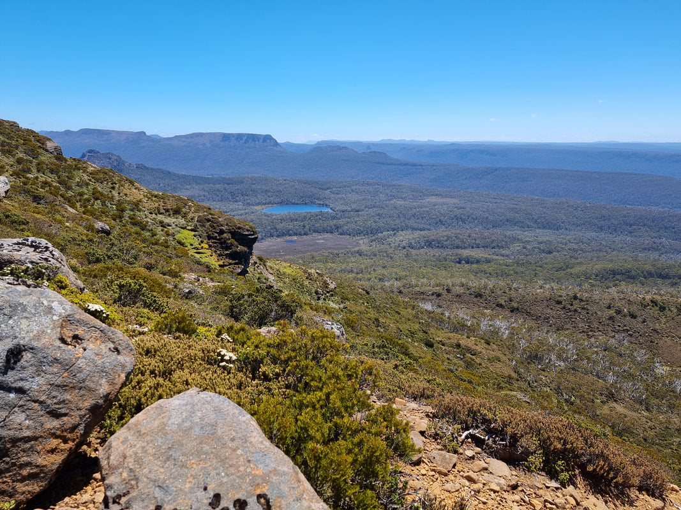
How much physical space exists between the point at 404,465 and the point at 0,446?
203 inches

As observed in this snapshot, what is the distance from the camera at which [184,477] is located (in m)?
3.05

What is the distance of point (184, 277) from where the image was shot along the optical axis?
17.3 metres

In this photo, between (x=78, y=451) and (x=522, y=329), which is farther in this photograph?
(x=522, y=329)

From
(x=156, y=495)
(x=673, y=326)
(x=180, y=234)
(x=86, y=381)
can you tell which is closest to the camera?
(x=156, y=495)

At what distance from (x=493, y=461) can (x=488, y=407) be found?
1.40 meters

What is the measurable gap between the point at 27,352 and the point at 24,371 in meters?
0.22

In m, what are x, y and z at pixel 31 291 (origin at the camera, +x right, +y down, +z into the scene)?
(-4.02, 0.47, 4.21)

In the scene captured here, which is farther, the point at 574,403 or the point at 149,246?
the point at 574,403

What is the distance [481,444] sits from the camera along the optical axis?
6.81 m

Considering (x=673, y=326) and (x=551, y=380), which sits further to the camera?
(x=673, y=326)

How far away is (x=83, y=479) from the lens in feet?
12.7

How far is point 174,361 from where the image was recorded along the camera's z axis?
19.5ft

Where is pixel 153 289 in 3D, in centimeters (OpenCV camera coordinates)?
(-661, 123, 1143)

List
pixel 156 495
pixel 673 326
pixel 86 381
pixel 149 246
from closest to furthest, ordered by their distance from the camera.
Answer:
1. pixel 156 495
2. pixel 86 381
3. pixel 149 246
4. pixel 673 326

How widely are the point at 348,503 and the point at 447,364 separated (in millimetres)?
23414

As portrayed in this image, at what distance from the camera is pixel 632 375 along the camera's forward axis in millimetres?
46625

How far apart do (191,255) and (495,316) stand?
212 feet

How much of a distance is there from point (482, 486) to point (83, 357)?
6.41 meters

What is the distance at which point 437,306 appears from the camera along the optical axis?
75062 mm

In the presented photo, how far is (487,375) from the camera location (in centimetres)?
2694

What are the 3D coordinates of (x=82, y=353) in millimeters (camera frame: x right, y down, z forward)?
(-3164, 1207, 3959)

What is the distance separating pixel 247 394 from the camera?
5520 millimetres
